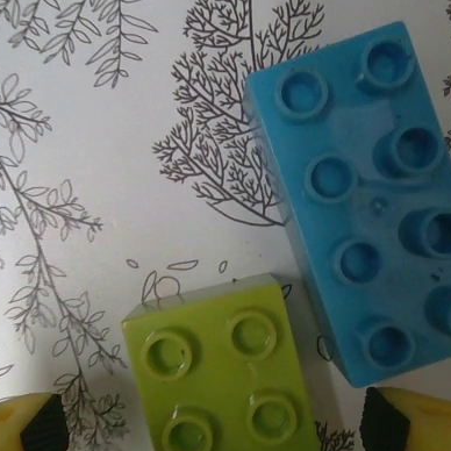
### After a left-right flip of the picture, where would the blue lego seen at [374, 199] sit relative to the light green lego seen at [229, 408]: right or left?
Left.

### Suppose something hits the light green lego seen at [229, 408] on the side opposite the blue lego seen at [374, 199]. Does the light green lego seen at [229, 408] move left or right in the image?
Right.

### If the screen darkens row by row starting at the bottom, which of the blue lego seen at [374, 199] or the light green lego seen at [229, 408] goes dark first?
The light green lego.

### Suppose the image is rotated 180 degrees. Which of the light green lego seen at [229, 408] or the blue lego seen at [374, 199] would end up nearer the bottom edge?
The blue lego.

